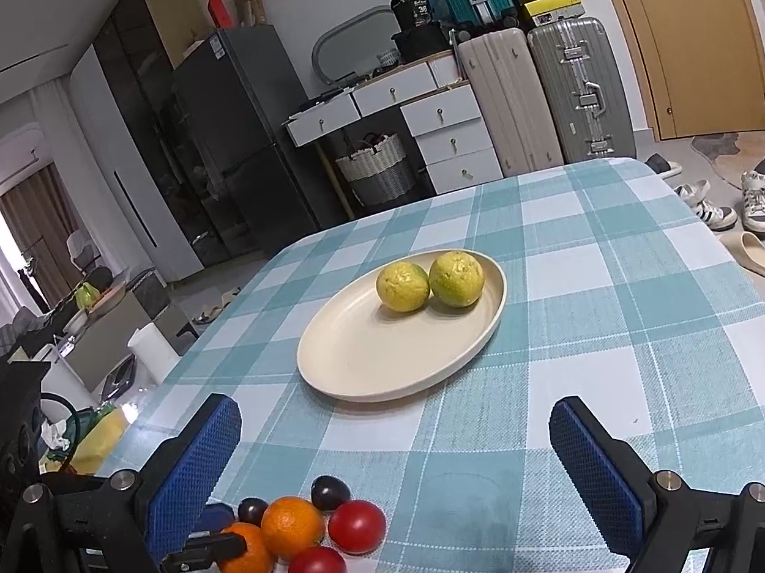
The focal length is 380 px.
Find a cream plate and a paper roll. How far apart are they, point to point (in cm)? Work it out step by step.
Cream plate: at (358, 350), depth ≈ 34.6 cm
Paper roll: at (148, 342), depth ≈ 60.4 cm
Difference across the image ≈ 44.0 cm
Depth difference = 60.4 - 34.6 = 25.8 cm
Straight-line distance = √(difference across the image² + depth difference²) = √(44.0² + 25.8²) = 51.0 cm
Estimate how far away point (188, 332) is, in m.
1.714
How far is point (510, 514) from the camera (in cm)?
16.9
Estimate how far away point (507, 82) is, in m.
1.383
